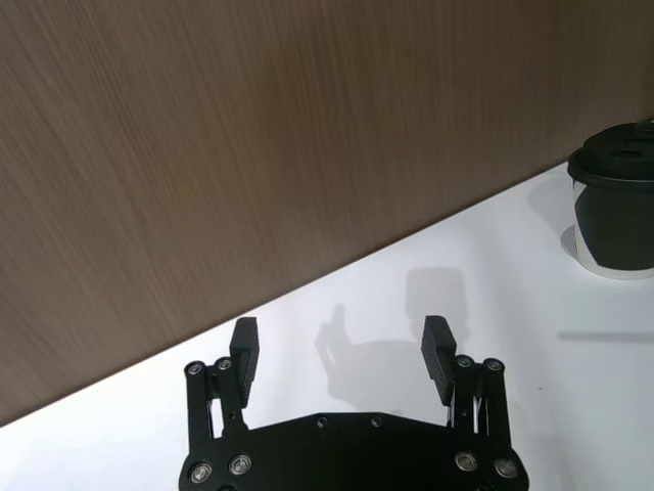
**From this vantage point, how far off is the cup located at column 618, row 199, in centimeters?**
Close to 29.2 centimeters.

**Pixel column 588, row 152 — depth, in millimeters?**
Roughly 307 millimeters from the viewpoint.

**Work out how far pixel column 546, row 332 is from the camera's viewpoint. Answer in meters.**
Estimated at 0.294 meters.

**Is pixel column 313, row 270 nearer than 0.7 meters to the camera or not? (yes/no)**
yes

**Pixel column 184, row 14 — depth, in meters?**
It's about 0.278 meters away.

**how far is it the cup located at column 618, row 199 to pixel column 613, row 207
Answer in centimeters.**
Around 0.8 centimeters, point to point.

